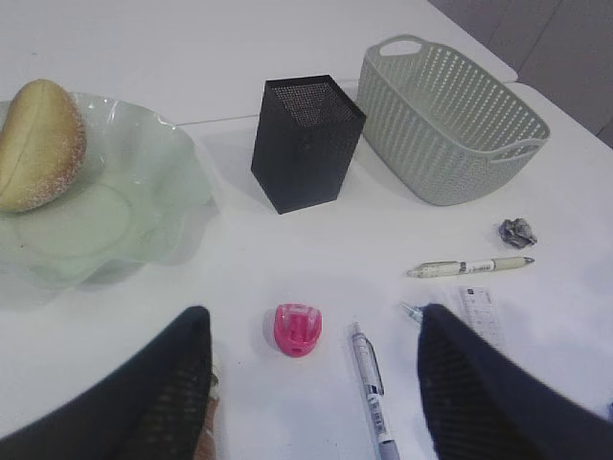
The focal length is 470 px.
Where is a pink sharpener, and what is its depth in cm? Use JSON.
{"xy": [297, 321], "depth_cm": 37.1}
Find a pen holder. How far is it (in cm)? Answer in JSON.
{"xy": [309, 128], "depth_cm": 39.9}
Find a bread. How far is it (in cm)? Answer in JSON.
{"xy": [43, 131], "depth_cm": 37.9}
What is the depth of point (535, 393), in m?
0.08
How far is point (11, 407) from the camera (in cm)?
30.6
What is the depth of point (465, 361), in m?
0.09
